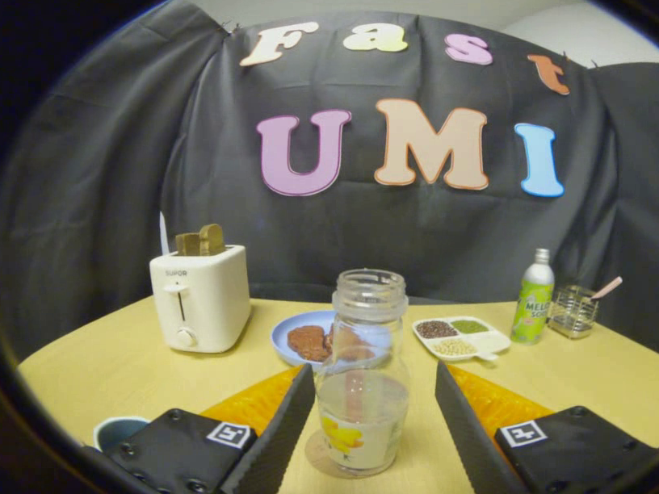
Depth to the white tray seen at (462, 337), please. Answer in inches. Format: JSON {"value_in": 14.8}
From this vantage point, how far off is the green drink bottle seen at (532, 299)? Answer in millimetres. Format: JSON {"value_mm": 339}
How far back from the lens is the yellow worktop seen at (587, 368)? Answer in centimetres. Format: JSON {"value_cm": 21.2}
